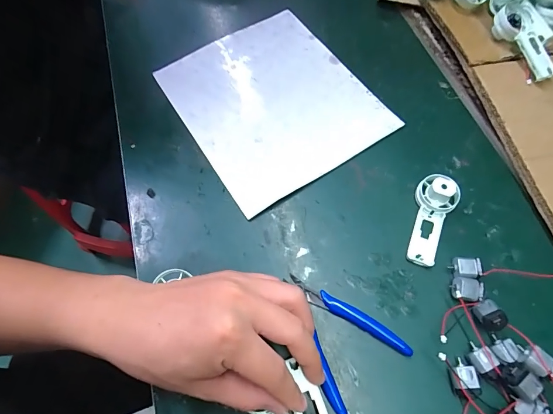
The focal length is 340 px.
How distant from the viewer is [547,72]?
35.2cm

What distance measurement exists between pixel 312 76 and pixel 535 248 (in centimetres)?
30.1

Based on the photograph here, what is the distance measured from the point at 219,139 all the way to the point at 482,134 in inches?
11.79

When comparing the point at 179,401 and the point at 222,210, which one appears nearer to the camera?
the point at 179,401

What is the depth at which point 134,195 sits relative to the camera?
14.52 inches

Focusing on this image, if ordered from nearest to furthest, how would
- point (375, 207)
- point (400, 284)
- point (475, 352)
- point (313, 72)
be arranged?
point (475, 352), point (400, 284), point (375, 207), point (313, 72)

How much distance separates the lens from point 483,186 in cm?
35.0

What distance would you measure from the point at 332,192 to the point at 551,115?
0.250 meters

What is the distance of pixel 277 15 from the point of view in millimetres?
454

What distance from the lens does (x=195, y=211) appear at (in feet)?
1.184

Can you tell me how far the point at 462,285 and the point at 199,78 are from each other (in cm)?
38.0

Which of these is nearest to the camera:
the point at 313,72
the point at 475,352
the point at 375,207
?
the point at 475,352

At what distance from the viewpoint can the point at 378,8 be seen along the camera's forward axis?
1.544ft

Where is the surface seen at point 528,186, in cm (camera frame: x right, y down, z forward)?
(25.2, -2.0, 33.1)

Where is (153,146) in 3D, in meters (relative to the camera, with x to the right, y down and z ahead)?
(-0.141, -0.070, 0.395)

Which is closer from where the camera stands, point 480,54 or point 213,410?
point 213,410

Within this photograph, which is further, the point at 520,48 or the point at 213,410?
the point at 520,48

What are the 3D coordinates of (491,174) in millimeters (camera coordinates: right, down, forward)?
(229, -35, 354)

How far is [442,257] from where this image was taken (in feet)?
1.047

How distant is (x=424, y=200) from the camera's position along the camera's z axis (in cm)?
33.4

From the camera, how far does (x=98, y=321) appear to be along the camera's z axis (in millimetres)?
244

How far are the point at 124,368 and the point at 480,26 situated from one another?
510 mm

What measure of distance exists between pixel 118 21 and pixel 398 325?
555 millimetres
